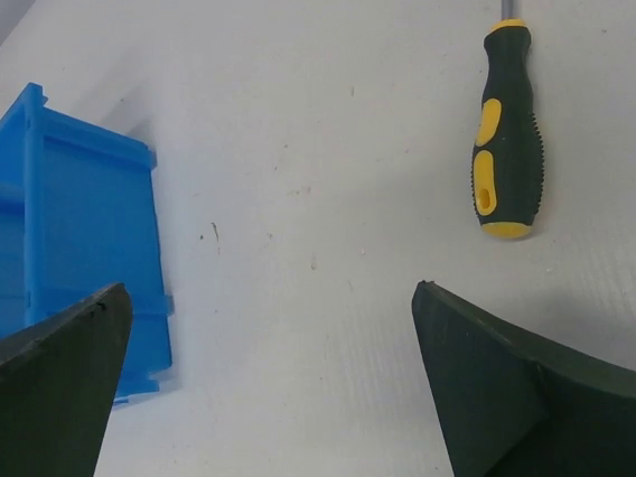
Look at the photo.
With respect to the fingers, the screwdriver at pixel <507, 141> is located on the right.
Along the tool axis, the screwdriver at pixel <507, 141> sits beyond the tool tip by 81 millimeters.
